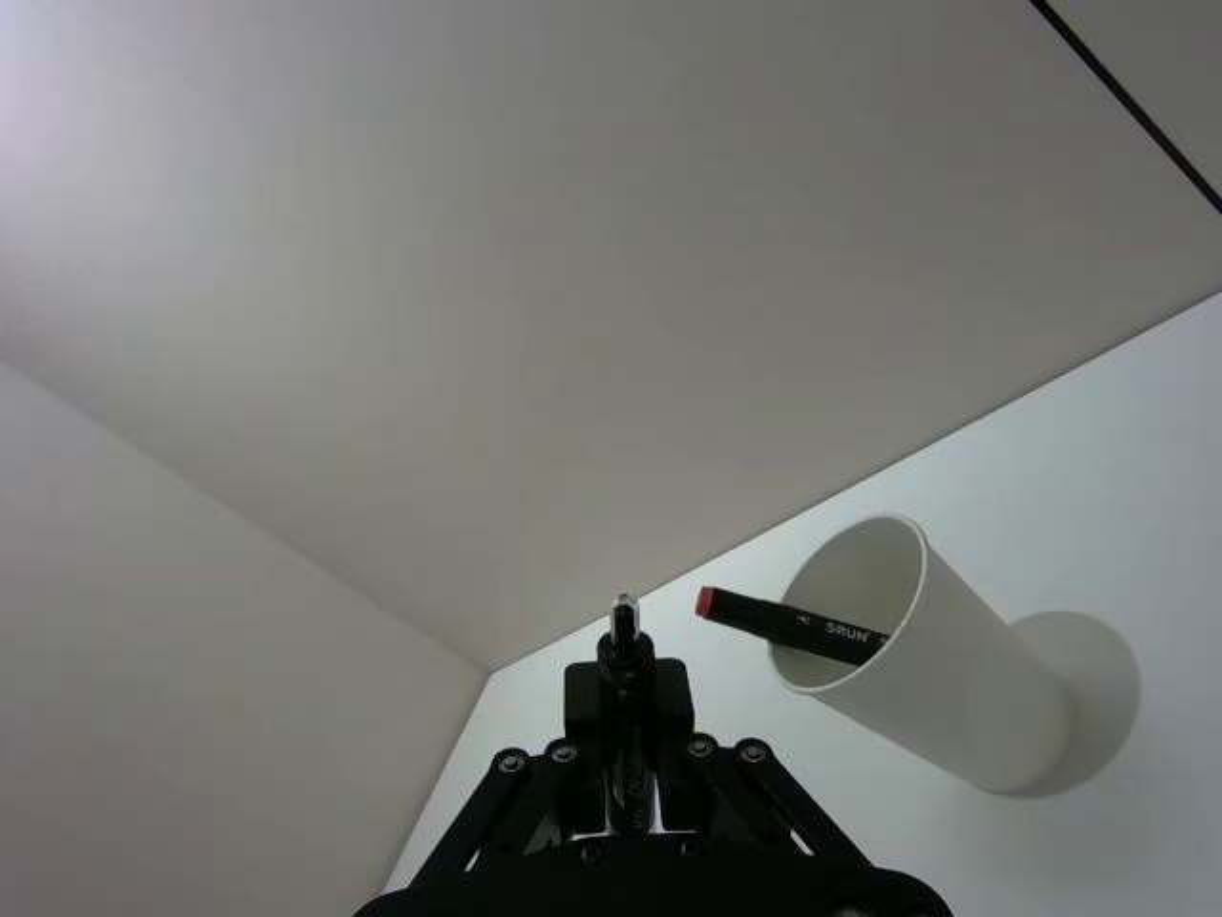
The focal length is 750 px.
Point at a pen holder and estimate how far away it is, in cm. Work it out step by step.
Position in the image: (957, 688)
Endpoints: (863, 725), (990, 608)
Size in the image = √((990 − 863)² + (725 − 608)²) = 173 px
Physical size ≈ 7.1 cm
Distance from the camera = focal length × physical size / size in the image = 750 × 7.1 / 173 = 30.8 cm
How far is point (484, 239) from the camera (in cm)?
54.5
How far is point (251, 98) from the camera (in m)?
0.523
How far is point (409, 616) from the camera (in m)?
1.001
